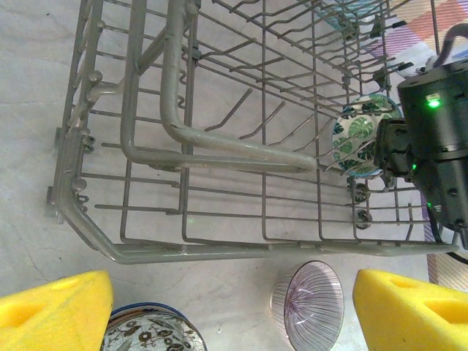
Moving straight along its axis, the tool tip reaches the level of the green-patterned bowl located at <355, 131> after 34 centimetres.
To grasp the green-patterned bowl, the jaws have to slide right.
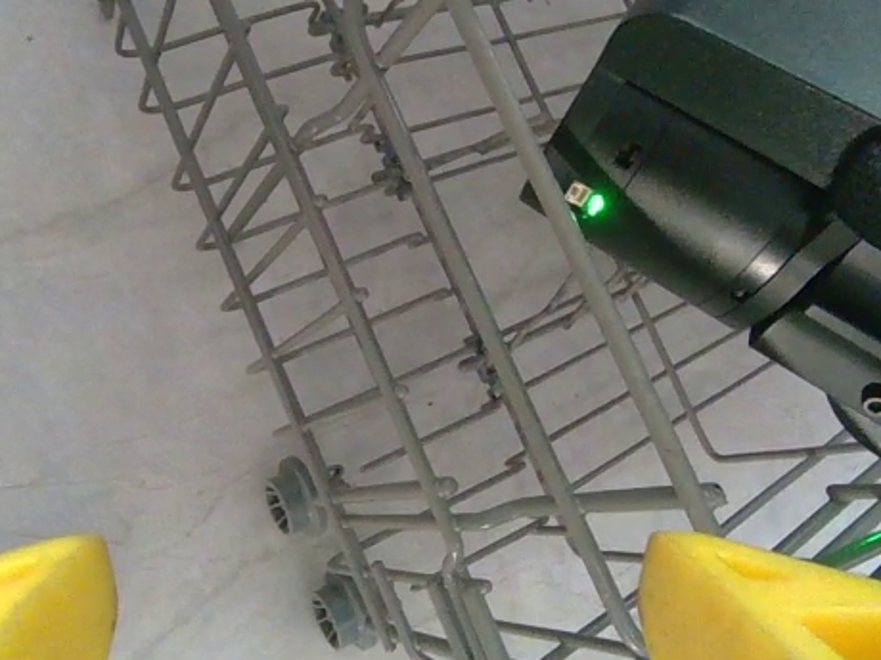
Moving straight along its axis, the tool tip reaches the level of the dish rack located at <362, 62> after 12 centimetres.
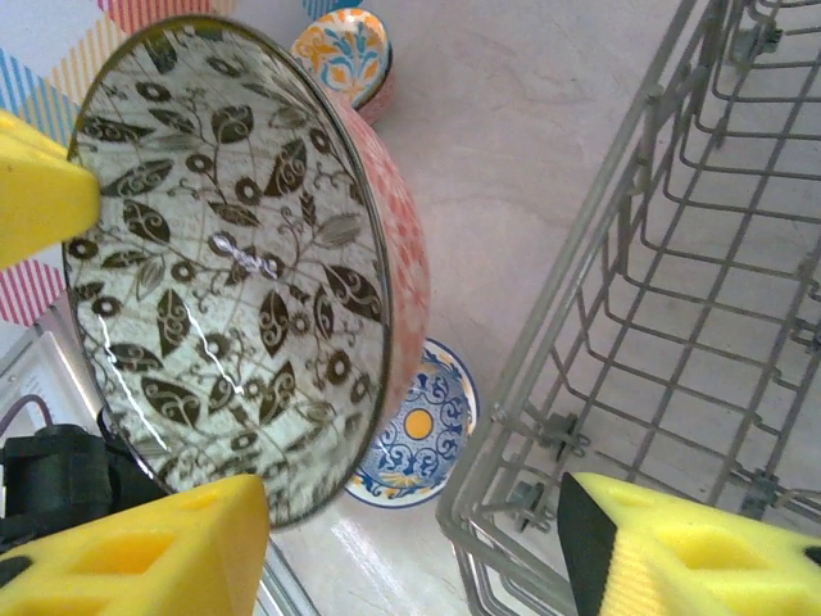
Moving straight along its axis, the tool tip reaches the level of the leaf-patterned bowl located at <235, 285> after 8 centimetres.
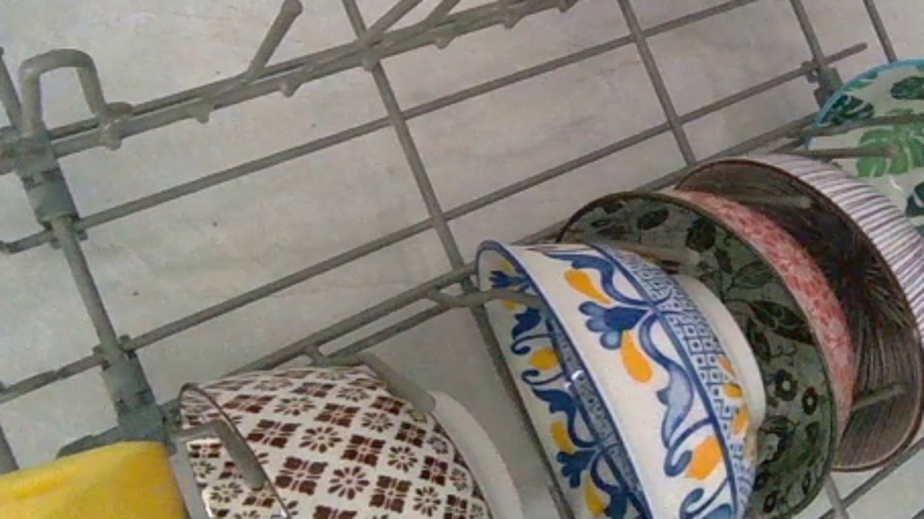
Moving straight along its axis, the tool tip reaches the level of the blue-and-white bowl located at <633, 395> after 8 centimetres.
